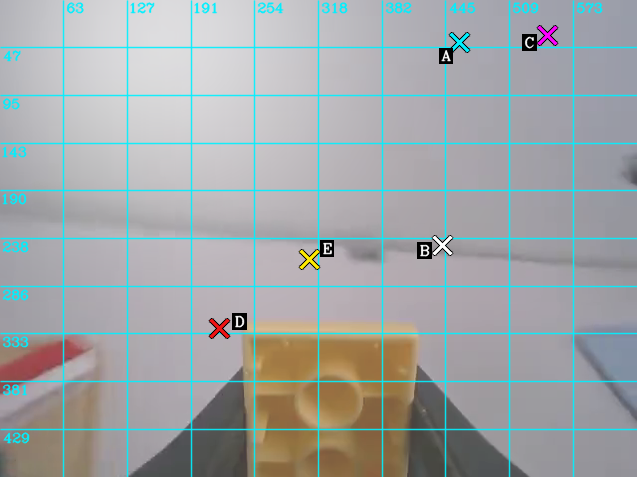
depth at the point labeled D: 42.0 cm
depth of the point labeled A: 44.0 cm
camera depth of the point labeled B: 70.1 cm
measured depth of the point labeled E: 55.0 cm
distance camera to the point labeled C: 45.5 cm
